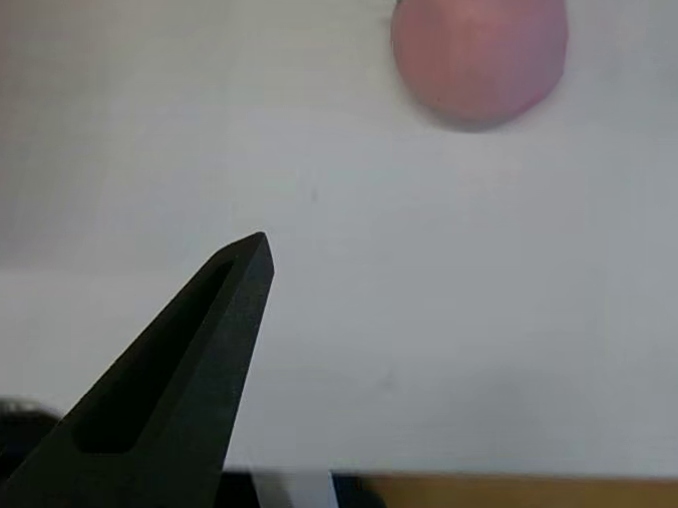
sensor-to-surface at <233, 34> distance (cm)	26.9
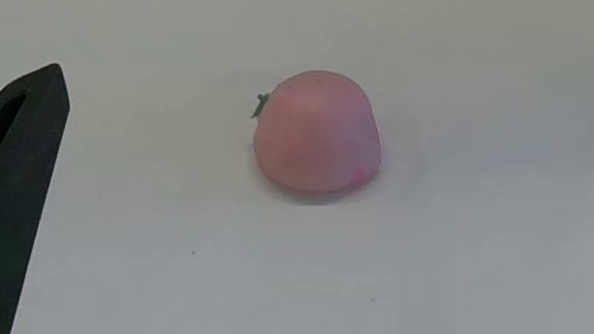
sensor-to-surface at <391, 86> distance (cm)	38.4
